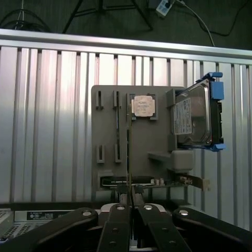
Operator: Is the surface at (120,20) or is the silver processor chip at (142,105) the farther one from the camera?
A. the surface at (120,20)
B. the silver processor chip at (142,105)
Robot: A
Operator: Kindly provide the distance between the surface at (22,136) and the silver processor chip at (142,105).
A. 359 mm
B. 250 mm
Robot: B
Operator: What's the depth to the surface at (212,141)?
A. 473 mm
B. 303 mm
Robot: B
Operator: Guess how far the surface at (151,150) is from the lens.
A. 245 mm
B. 437 mm
Robot: B
Operator: how far the surface at (36,58) from the surface at (3,88)
A. 90 mm
B. 144 mm
Robot: A
Operator: Estimate the camera's range to the surface at (3,88).
A. 408 mm
B. 171 mm
C. 264 mm
D. 111 mm
Robot: A
Operator: How far is the surface at (80,121) from me, looking through this camera?
A. 427 mm
B. 260 mm
C. 703 mm
D. 158 mm
Robot: A
